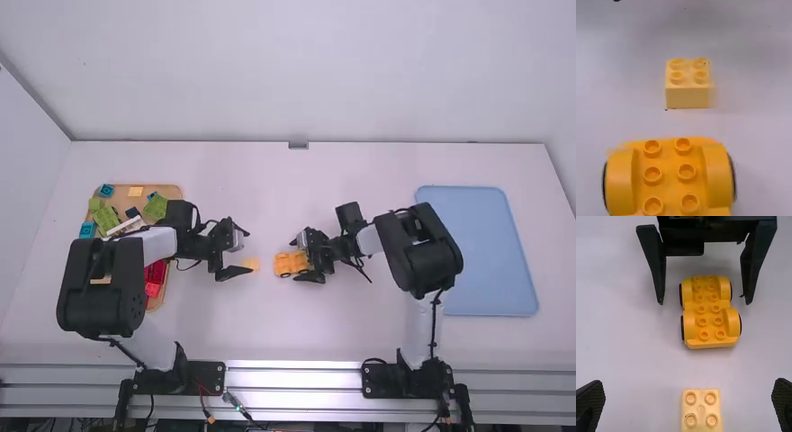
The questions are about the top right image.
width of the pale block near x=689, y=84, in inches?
About 1.3 in

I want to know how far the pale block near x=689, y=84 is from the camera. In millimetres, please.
About 157 mm

